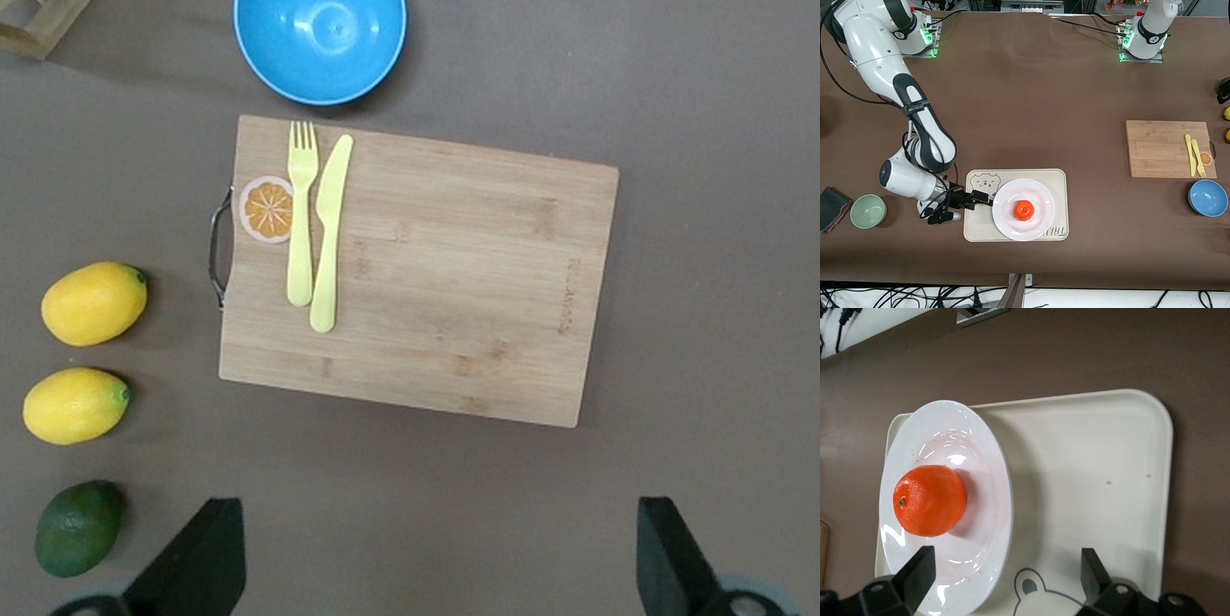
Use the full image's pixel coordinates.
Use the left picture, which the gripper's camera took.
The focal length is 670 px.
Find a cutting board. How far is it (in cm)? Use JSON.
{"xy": [430, 272], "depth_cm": 58.2}
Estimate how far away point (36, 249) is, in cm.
59.7
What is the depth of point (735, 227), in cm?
59.0
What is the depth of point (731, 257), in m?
0.594
